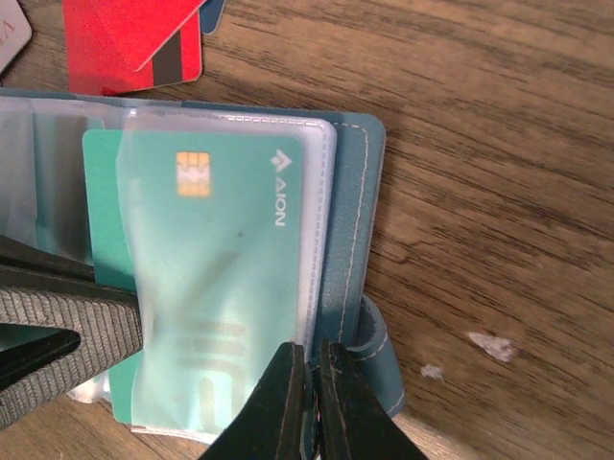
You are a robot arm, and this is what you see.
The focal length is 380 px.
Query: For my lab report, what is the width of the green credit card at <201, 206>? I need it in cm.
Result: 5.5 cm.
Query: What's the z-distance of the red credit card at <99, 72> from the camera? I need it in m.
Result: 0.122 m.
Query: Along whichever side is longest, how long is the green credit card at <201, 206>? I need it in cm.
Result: 8.2 cm.
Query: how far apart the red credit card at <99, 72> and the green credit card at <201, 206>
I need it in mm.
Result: 69 mm.
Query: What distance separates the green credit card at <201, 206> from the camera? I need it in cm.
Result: 9.3 cm.
